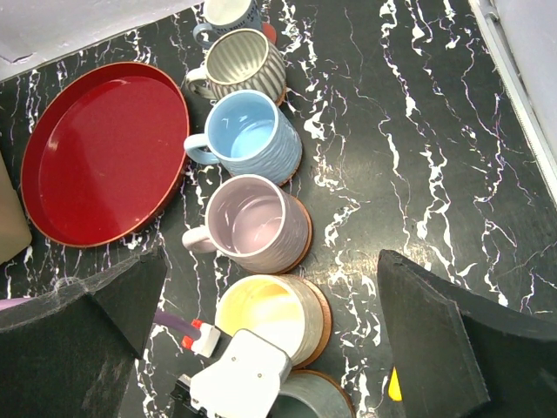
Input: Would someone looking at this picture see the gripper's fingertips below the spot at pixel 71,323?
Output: No.
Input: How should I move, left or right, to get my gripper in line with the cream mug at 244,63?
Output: Should be left.
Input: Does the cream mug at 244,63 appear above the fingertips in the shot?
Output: Yes.
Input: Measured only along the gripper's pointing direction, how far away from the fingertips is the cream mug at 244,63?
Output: About 15.3 inches.
